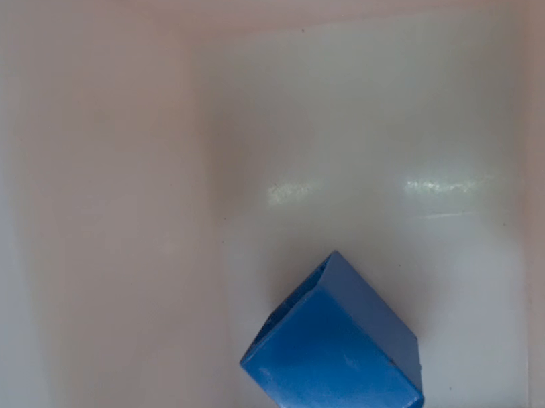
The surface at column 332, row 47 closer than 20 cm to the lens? yes
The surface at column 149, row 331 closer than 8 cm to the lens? no
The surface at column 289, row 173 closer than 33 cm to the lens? yes
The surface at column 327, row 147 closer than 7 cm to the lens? no
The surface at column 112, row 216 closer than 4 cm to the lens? no
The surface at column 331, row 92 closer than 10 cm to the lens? no
